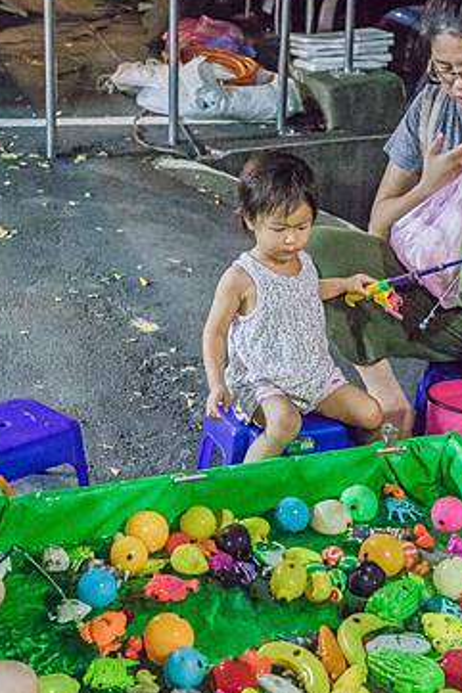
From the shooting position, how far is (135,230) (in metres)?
6.49

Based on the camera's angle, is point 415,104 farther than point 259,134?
No

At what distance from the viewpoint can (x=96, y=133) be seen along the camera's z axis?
25.5ft

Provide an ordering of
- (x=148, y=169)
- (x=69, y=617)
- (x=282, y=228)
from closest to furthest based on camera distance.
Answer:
1. (x=69, y=617)
2. (x=282, y=228)
3. (x=148, y=169)

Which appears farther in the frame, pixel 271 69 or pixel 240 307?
pixel 271 69

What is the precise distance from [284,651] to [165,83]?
17.4ft

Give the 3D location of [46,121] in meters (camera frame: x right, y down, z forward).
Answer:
(-0.96, -1.18, 7.58)

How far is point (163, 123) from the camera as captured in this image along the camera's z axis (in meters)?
7.91

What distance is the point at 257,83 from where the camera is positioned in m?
8.31

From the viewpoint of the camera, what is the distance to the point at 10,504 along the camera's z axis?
3506mm

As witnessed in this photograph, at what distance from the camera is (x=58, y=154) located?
7.46 metres

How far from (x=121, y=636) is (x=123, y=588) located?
20cm

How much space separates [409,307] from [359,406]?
44 cm

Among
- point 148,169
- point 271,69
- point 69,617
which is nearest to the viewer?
point 69,617

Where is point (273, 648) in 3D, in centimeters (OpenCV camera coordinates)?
(10, 69, 334)

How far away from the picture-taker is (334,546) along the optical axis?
12.4 ft

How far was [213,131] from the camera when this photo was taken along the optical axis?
7.79 m

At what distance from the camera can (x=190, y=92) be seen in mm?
7913

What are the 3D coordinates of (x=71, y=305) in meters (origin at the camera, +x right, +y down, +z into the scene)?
(-0.63, -0.16, 5.71)

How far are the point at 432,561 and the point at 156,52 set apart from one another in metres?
6.39

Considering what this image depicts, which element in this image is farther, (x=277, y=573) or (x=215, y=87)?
(x=215, y=87)

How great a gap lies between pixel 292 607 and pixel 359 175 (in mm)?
4726

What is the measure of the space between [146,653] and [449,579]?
0.79 m
